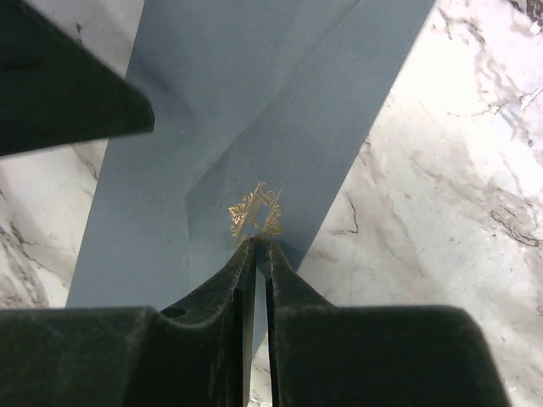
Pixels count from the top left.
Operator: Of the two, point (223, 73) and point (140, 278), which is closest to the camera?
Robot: Point (223, 73), I think.
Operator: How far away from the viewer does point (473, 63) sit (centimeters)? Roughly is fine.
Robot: It's 12 cm away.
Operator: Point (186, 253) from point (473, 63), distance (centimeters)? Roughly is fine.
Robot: Straight line: 14 cm.
